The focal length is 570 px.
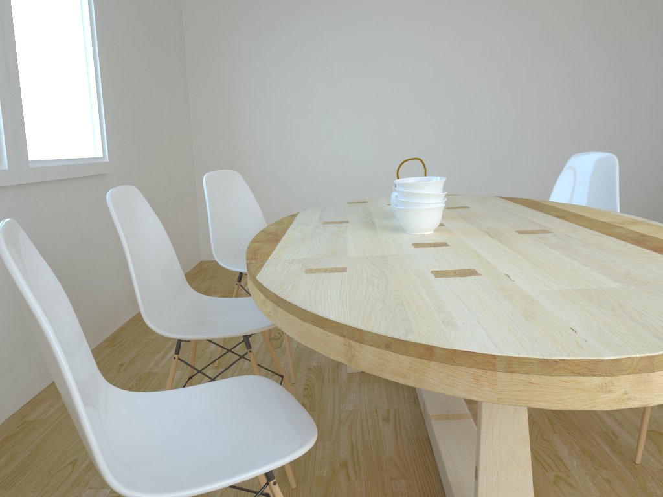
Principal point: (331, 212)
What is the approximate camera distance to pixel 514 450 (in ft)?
3.89

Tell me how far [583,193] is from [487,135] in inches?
94.3

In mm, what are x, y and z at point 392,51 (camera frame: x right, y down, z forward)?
(531, -1398, 4975)

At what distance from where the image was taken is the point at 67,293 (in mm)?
2742

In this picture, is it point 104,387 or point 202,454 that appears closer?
point 202,454

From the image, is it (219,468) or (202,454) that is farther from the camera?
(202,454)

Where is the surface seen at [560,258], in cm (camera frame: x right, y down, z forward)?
(50, 10, 124)

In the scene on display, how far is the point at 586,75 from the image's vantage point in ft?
16.3

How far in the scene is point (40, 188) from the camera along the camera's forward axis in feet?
8.36

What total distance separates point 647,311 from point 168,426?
90 centimetres

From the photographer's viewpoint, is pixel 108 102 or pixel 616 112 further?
pixel 616 112

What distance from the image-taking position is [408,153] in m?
5.08

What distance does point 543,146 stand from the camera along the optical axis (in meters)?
5.04

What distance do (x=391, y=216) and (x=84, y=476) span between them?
132cm

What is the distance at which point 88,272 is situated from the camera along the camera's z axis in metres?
2.97

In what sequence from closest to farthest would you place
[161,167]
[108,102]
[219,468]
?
[219,468], [108,102], [161,167]

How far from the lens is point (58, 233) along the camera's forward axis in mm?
2689

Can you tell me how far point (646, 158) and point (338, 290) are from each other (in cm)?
486

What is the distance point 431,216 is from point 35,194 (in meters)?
1.81

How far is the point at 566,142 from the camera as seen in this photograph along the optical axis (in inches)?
198

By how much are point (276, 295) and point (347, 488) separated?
897 millimetres

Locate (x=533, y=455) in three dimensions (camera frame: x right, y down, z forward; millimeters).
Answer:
(631, 760, 1793)

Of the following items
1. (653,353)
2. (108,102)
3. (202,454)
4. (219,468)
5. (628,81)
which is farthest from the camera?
(628,81)
